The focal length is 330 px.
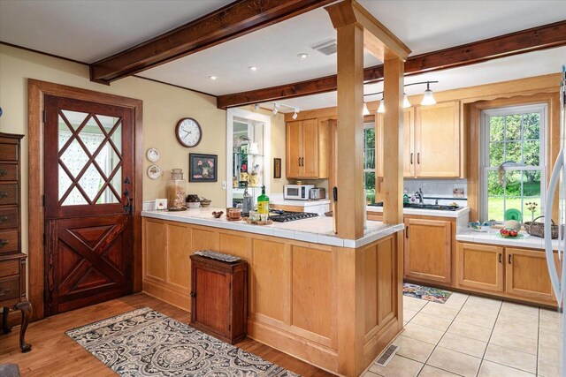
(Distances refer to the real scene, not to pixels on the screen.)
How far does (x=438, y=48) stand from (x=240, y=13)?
5.94ft

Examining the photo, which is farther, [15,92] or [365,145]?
[365,145]

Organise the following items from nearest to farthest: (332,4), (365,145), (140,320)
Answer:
1. (332,4)
2. (140,320)
3. (365,145)

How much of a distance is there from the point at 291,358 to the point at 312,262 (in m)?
0.76

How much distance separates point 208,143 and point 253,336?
2734mm

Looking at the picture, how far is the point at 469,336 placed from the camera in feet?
9.32

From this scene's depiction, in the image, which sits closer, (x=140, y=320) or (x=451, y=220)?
(x=140, y=320)

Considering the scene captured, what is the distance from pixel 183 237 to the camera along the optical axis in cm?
349

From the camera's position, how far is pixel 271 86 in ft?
13.9

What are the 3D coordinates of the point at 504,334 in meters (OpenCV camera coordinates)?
(1.92, 1.27, 2.89)

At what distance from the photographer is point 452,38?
272cm

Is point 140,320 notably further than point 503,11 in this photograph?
Yes

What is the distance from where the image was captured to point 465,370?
7.67ft

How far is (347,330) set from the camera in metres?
2.25

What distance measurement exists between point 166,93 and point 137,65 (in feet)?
3.59

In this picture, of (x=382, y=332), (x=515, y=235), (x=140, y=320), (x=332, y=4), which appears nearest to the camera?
(x=332, y=4)

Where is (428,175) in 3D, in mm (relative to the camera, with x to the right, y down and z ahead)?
(1991, -182, 4555)

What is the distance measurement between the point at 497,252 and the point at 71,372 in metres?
4.10

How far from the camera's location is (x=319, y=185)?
6020 millimetres

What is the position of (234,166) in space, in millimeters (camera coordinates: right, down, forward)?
(-736, -338, 5082)

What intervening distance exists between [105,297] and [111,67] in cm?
242

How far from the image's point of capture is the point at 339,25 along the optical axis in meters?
2.24

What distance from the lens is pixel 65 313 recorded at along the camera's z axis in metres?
3.29
